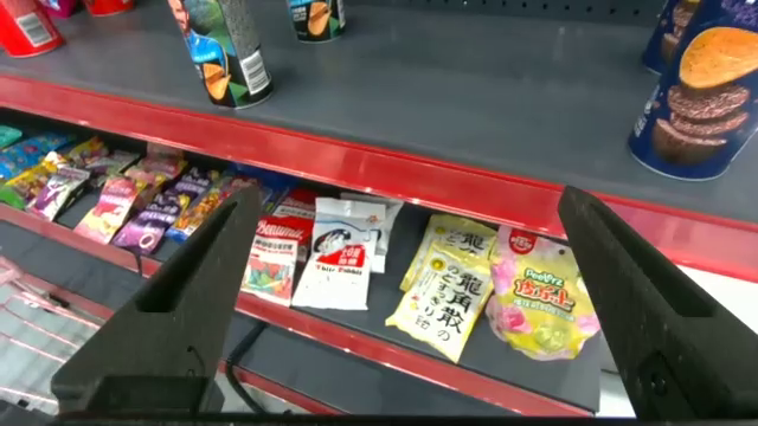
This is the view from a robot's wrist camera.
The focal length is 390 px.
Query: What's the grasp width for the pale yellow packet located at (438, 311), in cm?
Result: about 11.8 centimeters
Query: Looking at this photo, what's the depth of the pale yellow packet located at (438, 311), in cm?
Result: about 65.1 centimeters
